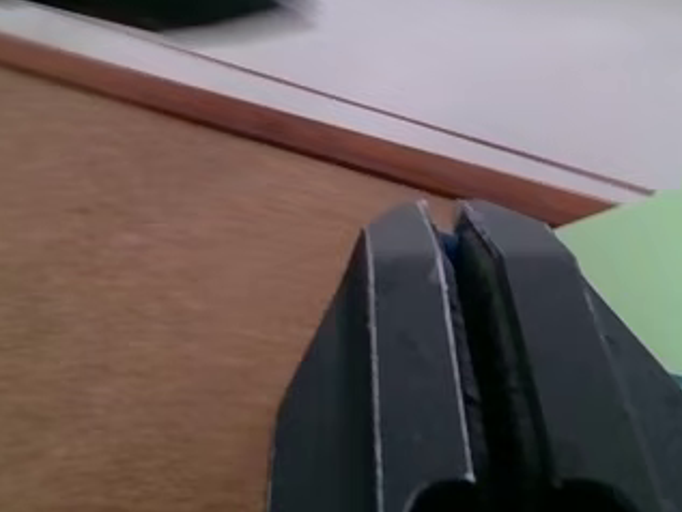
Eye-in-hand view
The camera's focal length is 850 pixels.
1. i need the depth for the point at 199,128
Approximately 280mm.
2. i need the depth for the point at 657,207
Approximately 126mm.
3. i need the depth for the point at 82,136
Approximately 275mm.
4. i need the depth for the point at 125,248
Approximately 231mm.
5. i need the depth for the point at 196,147
Approximately 272mm.
6. i need the depth for the point at 78,102
Approximately 292mm.
7. The point at 538,183 closer than 400mm to the lens? Write 1 for yes and 0 for no.
1
8. Not the pixel distance, the real one: how far is the point at 538,183 from the point at 125,248?
Approximately 127mm.
